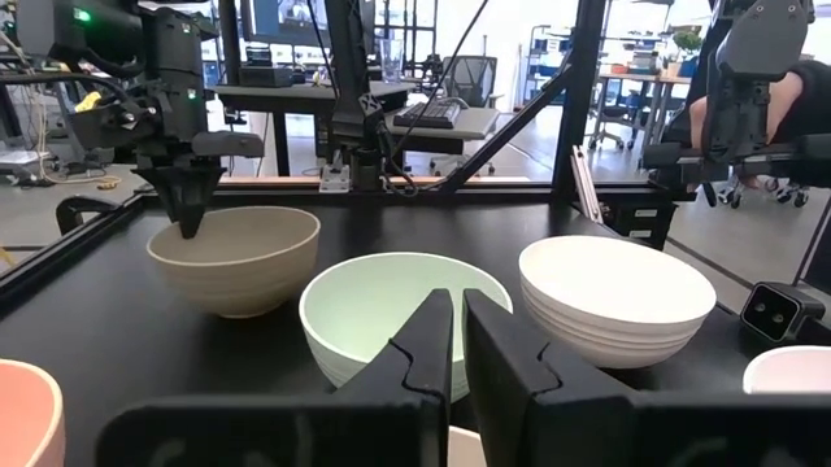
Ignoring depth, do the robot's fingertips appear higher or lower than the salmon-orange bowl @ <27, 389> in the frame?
Higher.
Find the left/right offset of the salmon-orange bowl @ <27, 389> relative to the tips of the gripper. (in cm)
21.7 centimetres left.
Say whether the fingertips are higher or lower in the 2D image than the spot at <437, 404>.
Higher.
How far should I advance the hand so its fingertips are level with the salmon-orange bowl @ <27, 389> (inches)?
3.2 inches.
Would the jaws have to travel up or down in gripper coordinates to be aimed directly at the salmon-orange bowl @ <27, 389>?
Down.
